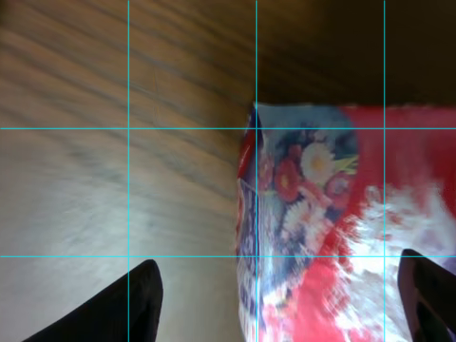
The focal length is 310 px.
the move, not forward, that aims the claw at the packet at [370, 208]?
0.039 m right and 0.006 m up to line up with the packet at [370, 208].
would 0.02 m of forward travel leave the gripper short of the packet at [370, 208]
Yes
